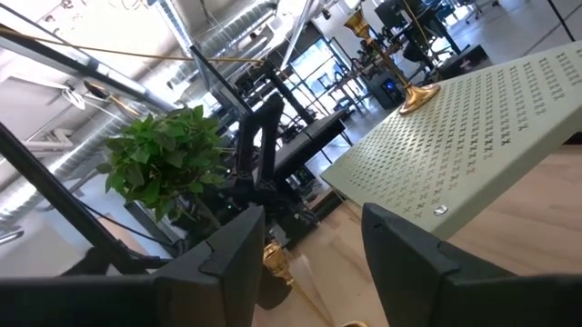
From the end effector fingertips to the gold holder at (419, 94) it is 15.1 in.
